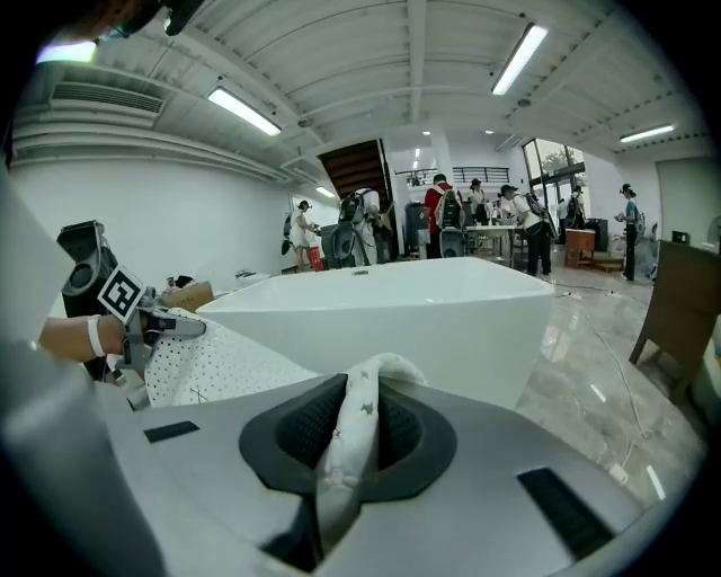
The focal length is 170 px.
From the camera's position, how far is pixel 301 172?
3.351 meters

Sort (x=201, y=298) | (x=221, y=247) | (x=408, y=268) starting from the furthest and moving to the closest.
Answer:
1. (x=221, y=247)
2. (x=201, y=298)
3. (x=408, y=268)

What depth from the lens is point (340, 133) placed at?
245.3cm

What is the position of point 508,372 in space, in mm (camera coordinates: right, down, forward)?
(454, 246, 386)

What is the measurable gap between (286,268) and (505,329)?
424.0cm

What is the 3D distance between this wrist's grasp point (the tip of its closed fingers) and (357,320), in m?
0.335

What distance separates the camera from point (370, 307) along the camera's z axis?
419mm

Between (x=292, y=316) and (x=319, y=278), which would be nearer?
(x=292, y=316)

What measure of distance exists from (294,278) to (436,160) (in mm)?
3017

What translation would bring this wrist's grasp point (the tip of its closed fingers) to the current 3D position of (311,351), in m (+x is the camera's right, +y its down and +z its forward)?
(-0.143, 0.139, 0.413)

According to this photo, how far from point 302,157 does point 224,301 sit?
332.3cm

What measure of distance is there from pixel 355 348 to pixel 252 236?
3.462 meters

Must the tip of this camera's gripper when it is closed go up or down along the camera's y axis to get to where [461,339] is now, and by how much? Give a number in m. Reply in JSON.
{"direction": "down", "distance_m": 0.072}

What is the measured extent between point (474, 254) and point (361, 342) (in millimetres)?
3136

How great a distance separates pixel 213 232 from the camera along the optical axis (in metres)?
2.141

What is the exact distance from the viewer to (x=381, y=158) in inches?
117.22

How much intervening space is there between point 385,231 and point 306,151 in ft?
7.229

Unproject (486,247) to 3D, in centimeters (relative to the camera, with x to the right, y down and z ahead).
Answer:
(241.7, -83.1, 273.0)

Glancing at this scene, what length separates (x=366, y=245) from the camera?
209.4 centimetres

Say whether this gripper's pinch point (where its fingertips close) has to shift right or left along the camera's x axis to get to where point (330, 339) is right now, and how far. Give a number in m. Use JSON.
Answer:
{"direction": "left", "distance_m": 0.074}

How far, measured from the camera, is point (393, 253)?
3.102 m

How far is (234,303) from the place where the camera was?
0.850 m

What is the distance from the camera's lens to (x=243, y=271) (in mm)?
2747

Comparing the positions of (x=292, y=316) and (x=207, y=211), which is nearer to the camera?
(x=292, y=316)

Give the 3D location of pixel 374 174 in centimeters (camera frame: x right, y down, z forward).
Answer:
(37.1, -266.7, 342.3)

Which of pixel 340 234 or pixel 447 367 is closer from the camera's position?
pixel 447 367

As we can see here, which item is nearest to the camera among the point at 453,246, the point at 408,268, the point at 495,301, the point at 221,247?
the point at 495,301
